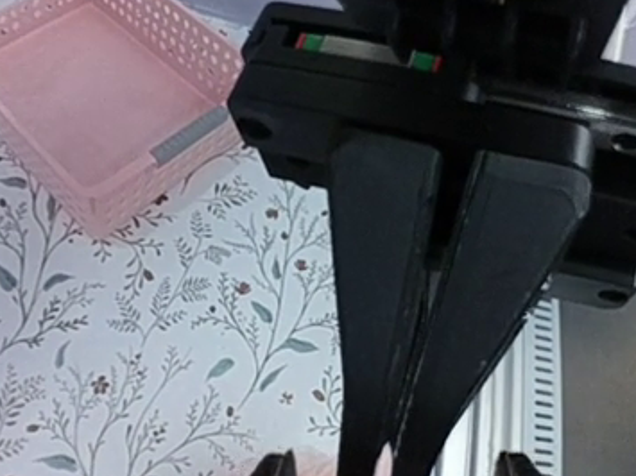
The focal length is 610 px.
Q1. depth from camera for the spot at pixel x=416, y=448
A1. Approximately 10.2 cm.

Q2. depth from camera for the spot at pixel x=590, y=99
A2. Approximately 10.5 cm.

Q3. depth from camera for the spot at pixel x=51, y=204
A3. Approximately 50.9 cm.

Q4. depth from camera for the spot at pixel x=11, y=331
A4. Approximately 44.2 cm.

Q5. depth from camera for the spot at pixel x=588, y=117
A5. Approximately 10.5 cm.

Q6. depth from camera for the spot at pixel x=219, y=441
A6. Approximately 43.6 cm.

